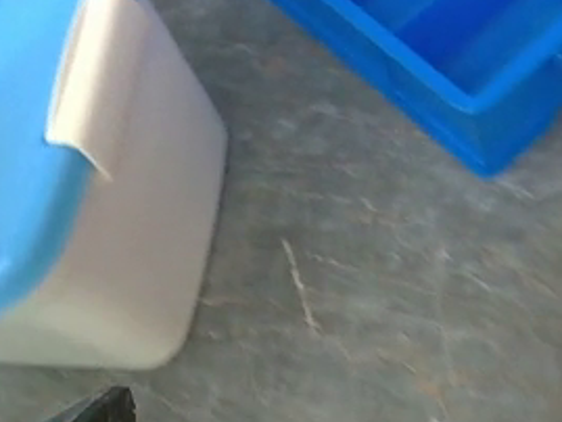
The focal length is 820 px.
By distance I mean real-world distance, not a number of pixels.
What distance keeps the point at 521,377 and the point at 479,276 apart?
6.5cm

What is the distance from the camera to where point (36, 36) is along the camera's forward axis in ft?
1.30

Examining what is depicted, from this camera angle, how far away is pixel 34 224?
350 millimetres

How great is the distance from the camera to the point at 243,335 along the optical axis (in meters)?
0.50

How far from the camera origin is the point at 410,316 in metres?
0.47

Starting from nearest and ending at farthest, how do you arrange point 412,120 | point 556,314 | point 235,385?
point 556,314 → point 235,385 → point 412,120

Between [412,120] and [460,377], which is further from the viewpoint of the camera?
[412,120]

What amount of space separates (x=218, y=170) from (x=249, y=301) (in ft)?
0.30

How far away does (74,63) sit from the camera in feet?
1.24

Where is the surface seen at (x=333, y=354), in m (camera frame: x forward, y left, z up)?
(0.474, -0.031, -0.084)

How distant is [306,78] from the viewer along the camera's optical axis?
1.869 ft

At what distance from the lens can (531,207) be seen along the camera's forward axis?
473mm

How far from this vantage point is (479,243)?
474 millimetres

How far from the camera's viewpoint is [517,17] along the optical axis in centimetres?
52.9

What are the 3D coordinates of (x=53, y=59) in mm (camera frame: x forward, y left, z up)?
(386, 99, 66)

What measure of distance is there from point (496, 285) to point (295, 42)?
0.759 feet

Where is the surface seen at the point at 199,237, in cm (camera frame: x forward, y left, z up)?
(51.7, 4.9, -1.7)

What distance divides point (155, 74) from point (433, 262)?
0.611 ft

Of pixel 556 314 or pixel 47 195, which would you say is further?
pixel 556 314

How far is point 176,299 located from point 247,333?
0.154ft

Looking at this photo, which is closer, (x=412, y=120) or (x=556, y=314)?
(x=556, y=314)

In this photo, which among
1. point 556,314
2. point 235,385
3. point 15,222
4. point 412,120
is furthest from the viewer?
point 412,120

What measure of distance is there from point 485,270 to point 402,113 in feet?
0.41
